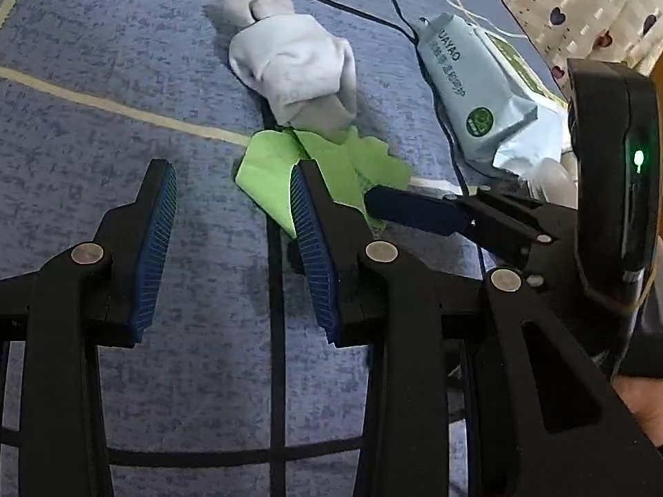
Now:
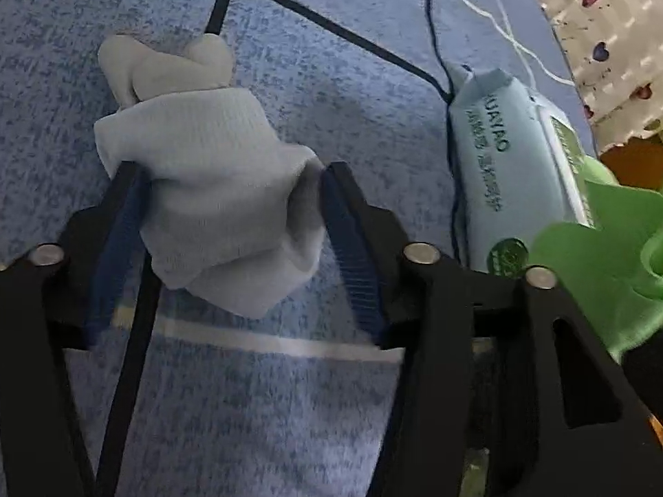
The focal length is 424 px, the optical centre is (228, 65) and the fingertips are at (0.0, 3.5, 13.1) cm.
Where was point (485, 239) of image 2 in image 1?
[460, 113]
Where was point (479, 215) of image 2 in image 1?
[452, 102]
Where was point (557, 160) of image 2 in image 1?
[497, 59]
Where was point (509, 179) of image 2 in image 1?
[466, 75]
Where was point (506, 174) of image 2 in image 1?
[463, 73]
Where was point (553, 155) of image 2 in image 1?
[493, 55]
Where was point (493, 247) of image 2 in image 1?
[467, 117]
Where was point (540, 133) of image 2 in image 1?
[479, 43]
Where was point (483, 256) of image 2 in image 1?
[462, 123]
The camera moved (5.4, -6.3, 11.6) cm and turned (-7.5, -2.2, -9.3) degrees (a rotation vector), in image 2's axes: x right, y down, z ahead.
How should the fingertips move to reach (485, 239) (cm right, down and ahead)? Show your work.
Same point in image 1: (460, 113)
Lens distortion: too large to triangulate
Depth by eye ≈ 18.4 cm
Right of the camera ≈ 13.9 cm
Down from the camera ≈ 9.4 cm
Offset = (right, down, depth) - fingertips = (13.9, 9.4, 18.4) - (0.0, 3.5, 13.1) = (13.9, 5.9, 5.3) cm
Is that point where the fingertips would close? no
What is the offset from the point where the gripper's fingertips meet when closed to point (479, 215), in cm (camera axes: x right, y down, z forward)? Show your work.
Same point in image 1: (452, 102)
Lens distortion: too large to triangulate
Depth by eye ≈ 19.5 cm
Right of the camera ≈ 13.9 cm
Down from the camera ≈ 8.4 cm
Offset = (right, down, depth) - fingertips = (13.9, 8.4, 19.5) - (0.0, 3.5, 13.1) = (13.9, 4.9, 6.4) cm
Is that point where the fingertips would close? no
